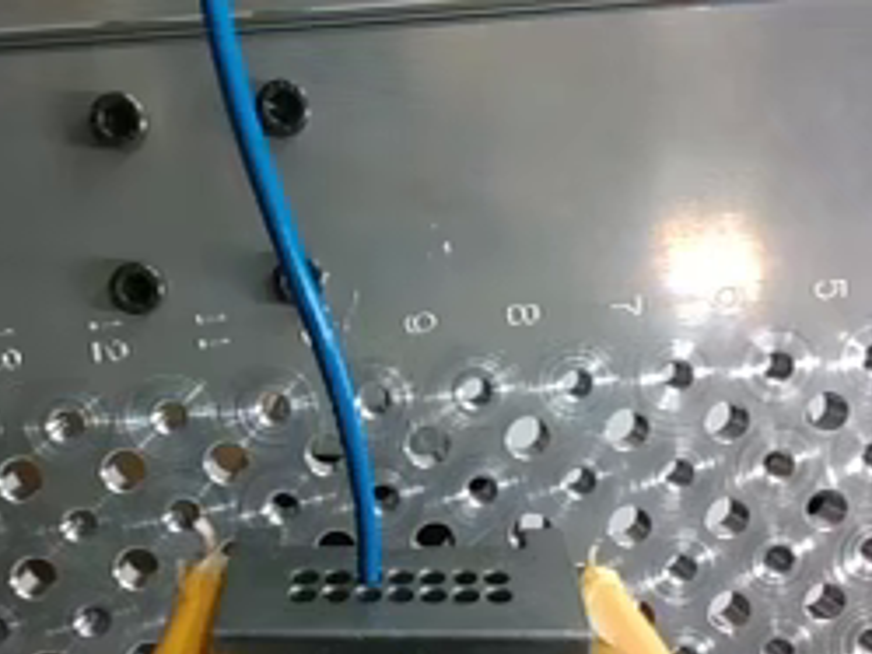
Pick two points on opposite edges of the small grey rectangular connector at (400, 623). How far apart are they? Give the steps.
Physical size ~ 4.0 cm
Opposite edges: (214, 628), (585, 619)
Size in the image = sqrt((585 - 214)**2 + (628 - 619)**2) = 371 px
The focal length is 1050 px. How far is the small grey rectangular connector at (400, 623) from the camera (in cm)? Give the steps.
Distance from the camera = focal length * physical size / size in the image = 1050 * 4.0 / 371 = 11.3 cm
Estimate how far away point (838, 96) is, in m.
0.20
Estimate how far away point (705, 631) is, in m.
0.22
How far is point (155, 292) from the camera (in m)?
0.20
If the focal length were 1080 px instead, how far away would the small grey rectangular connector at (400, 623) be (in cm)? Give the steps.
Distance from the camera = focal length * physical size / size in the image = 1080 * 4.0 / 371 = 11.6 cm
